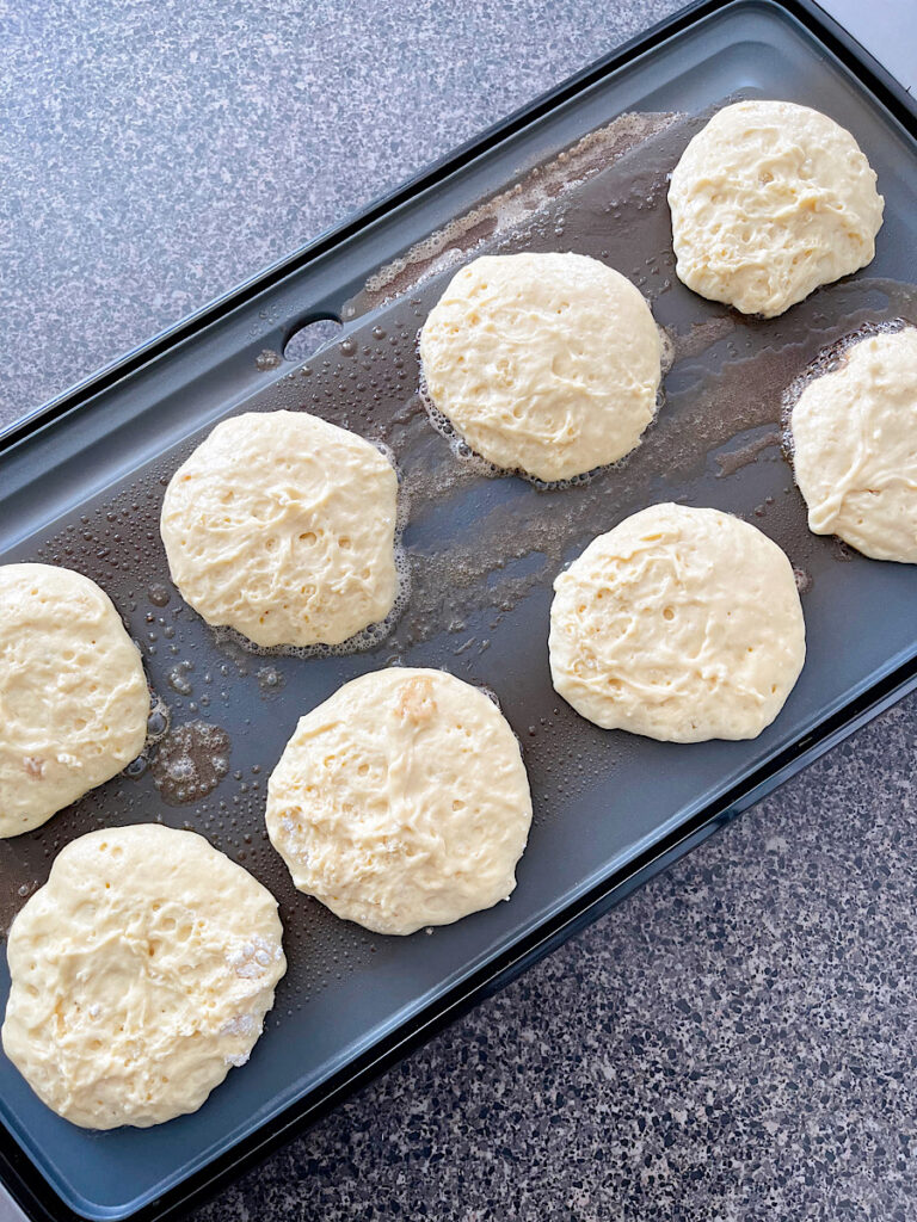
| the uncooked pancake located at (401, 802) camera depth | 21.9 inches |
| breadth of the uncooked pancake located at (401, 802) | 4.0 inches |
